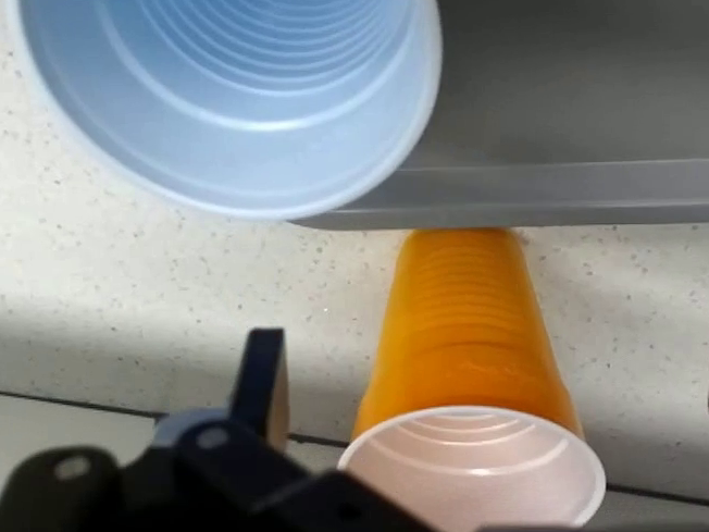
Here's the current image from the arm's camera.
Operator: What's the z-distance of the spot at (651, 289) from the camera in inches?
Robot: Approximately 14.4 inches
Operator: Quick one: depth of the spot at (567, 16) in inches?
Robot: Approximately 11.0 inches
Operator: Does the camera see the spot at (161, 258) from a shorter distance than the spot at (452, 499)? Return a boolean.
Robot: False
Operator: How distant is the spot at (576, 325) from the spot at (452, 499) in inches?
Robot: Approximately 4.7 inches
Operator: Give me the range from the camera to the spot at (44, 139). Give it in inches.
Robot: Approximately 13.3 inches
